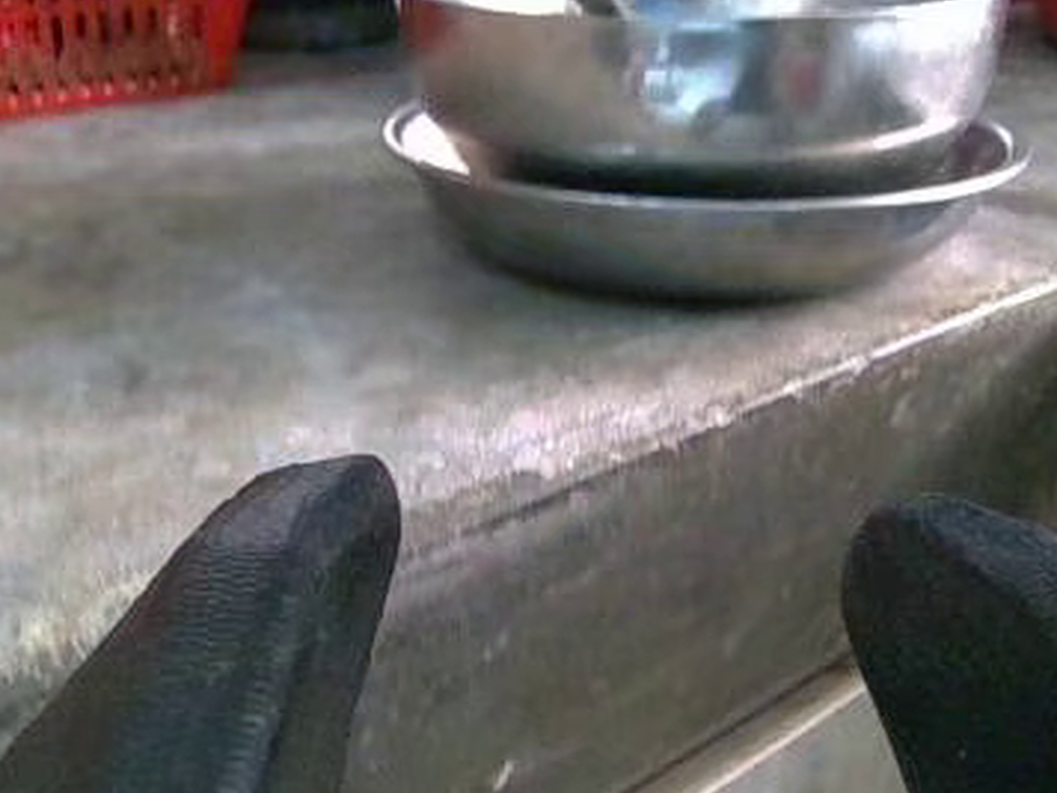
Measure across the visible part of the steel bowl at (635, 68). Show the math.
Physical size ≈ 13.7 cm
Edge pixels: (411, 59), (989, 83)
Apparent size = √((989 - 411)² + (83 - 59)²) = 578 px
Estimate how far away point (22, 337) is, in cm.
26.4
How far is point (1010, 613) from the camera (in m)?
0.079
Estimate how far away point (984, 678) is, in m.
0.081
